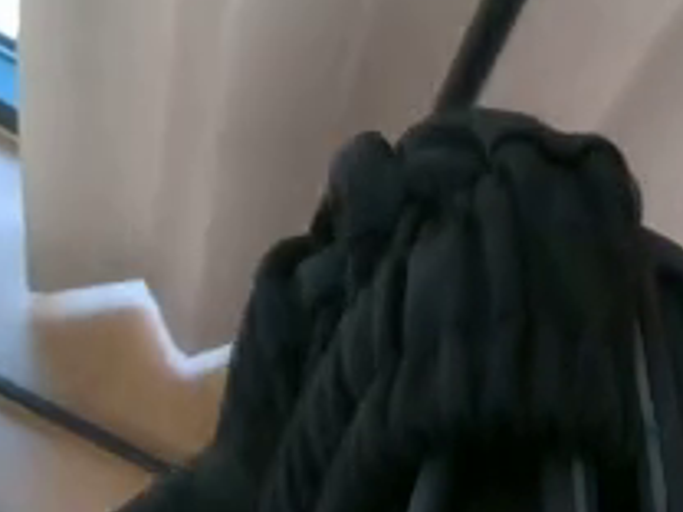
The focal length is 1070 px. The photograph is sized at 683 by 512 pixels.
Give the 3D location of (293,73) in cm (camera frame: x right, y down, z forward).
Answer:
(-3.8, -16.2, 98.4)

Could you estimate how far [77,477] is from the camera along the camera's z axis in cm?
133.6

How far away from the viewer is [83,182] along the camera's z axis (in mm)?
1233

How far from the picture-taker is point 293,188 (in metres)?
1.142

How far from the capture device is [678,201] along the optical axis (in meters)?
0.868

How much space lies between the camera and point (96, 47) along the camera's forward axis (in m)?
1.055

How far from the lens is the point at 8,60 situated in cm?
156.3

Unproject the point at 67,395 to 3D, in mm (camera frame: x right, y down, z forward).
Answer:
(-334, 176, 1392)

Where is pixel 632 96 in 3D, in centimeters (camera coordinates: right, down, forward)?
(23.1, -12.6, 82.8)

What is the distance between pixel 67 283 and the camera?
1407mm

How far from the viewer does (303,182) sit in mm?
1129

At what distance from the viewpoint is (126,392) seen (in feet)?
4.619
